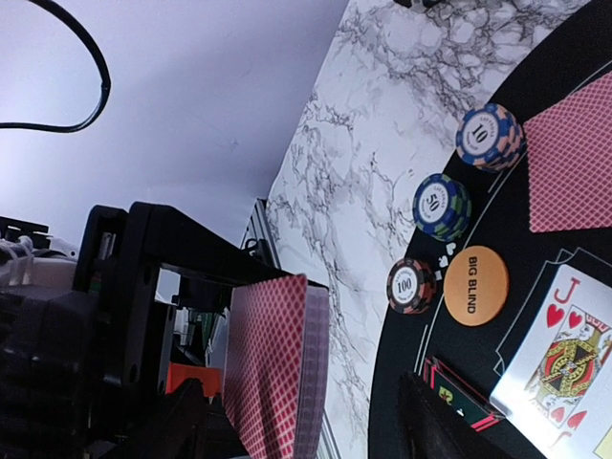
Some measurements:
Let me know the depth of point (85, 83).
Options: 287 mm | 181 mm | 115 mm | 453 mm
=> 453 mm
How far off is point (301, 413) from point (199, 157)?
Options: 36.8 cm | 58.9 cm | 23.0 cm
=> 58.9 cm
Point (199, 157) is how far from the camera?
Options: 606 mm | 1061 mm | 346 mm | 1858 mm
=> 606 mm
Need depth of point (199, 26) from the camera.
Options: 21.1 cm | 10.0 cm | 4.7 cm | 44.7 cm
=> 44.7 cm
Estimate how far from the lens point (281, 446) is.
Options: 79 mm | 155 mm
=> 79 mm
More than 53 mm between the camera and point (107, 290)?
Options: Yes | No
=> Yes
